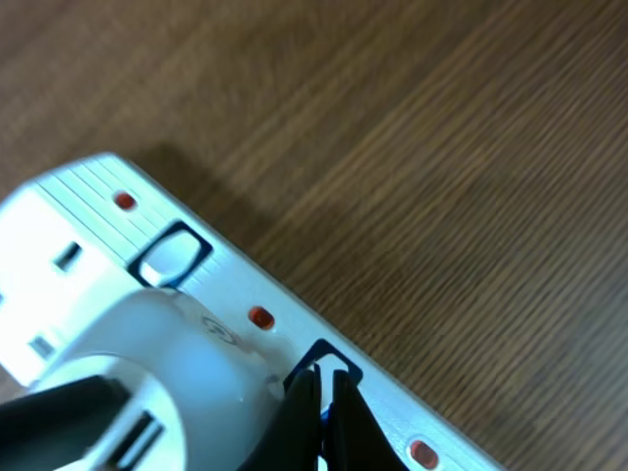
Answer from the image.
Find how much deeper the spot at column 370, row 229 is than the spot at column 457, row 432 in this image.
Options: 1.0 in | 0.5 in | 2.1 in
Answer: 1.0 in
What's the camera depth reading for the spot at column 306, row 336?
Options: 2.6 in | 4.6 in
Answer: 4.6 in
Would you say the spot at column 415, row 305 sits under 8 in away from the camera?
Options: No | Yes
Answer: Yes
